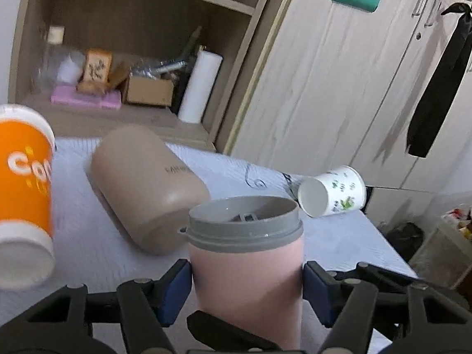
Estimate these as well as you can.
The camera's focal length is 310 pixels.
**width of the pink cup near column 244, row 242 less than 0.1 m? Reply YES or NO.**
YES

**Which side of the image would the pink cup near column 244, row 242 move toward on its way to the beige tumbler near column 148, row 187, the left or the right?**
Left

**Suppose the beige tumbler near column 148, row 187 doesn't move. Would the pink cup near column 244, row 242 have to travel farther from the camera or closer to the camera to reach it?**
Farther

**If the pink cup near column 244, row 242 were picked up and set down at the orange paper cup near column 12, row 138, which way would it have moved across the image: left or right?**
Left

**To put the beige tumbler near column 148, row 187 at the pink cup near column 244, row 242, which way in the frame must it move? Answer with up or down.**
Down

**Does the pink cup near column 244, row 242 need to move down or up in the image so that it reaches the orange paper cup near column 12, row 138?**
Up

